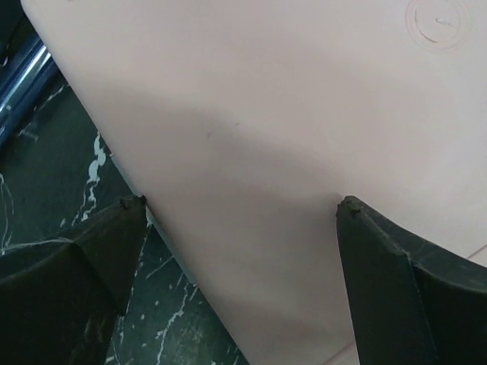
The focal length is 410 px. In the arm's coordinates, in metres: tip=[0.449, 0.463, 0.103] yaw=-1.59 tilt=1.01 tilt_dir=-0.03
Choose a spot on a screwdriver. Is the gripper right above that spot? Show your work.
Screwdriver: at (30, 70)
Spot straight below the gripper: (238, 205)
Gap right in the picture ≈ -0.111 m
Gap up in the picture ≈ 0.073 m
Picture right, in the arm's axes = (cos(yaw), sin(yaw)) = (cos(-1.59), sin(-1.59)) = (-0.019, -1.000)
Picture up, in the arm's axes = (-sin(yaw), cos(yaw)) = (1.000, -0.019)
Move = gap right × picture right + gap up × picture up = -0.111 × (-0.019, -1.000) + 0.073 × (1.000, -0.019) = (0.075, 0.110) m
Goal = tip + move = (0.449, 0.463) + (0.075, 0.110) = (0.524, 0.573) m
Length of the move = √(0.075² + 0.110²) = 0.133 m
Lined up (within 0.02 m)? 0.133 ≥ 0.02, so no
